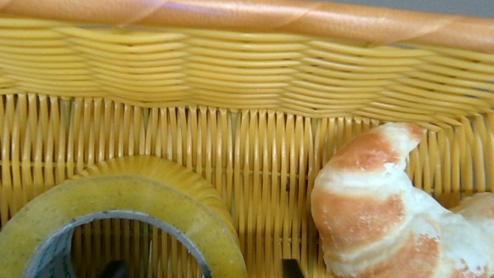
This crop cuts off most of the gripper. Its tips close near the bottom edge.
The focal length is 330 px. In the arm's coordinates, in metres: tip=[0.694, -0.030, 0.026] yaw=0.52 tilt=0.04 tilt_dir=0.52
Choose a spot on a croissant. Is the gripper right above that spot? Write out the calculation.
Croissant: at (394, 217)
Where the gripper would land: (204, 269)
Offset right in the image ≈ 0.085 m
Offset up in the image ≈ 0.031 m
Image right, in the arm's axes = (cos(yaw), sin(yaw)) = (cos(0.52), sin(0.52)) = (0.868, 0.497)
Image up, in the arm's axes = (-sin(yaw), cos(yaw)) = (-0.497, 0.868)
Move = offset right × image right + offset up × image up = 0.085 × (0.868, 0.497) + 0.031 × (-0.497, 0.868) = (0.058, 0.069) m
New position = tip + move = (0.694, -0.030) + (0.058, 0.069) = (0.752, 0.039) m
Distance to move = √(0.058² + 0.069²) = 0.090 m
Lined up (within 0.02 m)? 0.090 ≥ 0.02, so no
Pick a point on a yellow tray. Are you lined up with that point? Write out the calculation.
Yellow tray: at (207, 72)
Where the gripper would land: (204, 269)
Offset right in the image ≈ 0.004 m
Offset up in the image ≈ 0.095 m
Image right, in the arm's axes = (cos(yaw), sin(yaw)) = (cos(0.52), sin(0.52)) = (0.868, 0.497)
Image up, in the arm's axes = (-sin(yaw), cos(yaw)) = (-0.497, 0.868)
Move = offset right × image right + offset up × image up = 0.004 × (0.868, 0.497) + 0.095 × (-0.497, 0.868) = (-0.044, 0.084) m
New position = tip + move = (0.694, -0.030) + (-0.044, 0.084) = (0.650, 0.054) m
Distance to move = √((-0.044)² + 0.084²) = 0.095 m
Lined up (within 0.02 m)? 0.095 ≥ 0.02, so no
